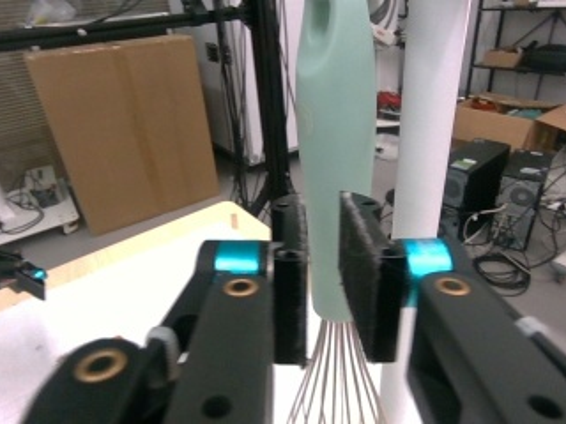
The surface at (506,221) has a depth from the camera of 1.6 m.
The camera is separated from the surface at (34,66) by 1.6 m.
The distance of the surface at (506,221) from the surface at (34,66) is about 2.1 m.
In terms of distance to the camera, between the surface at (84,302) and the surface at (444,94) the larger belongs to the surface at (84,302).
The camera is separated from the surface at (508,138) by 2.3 m.
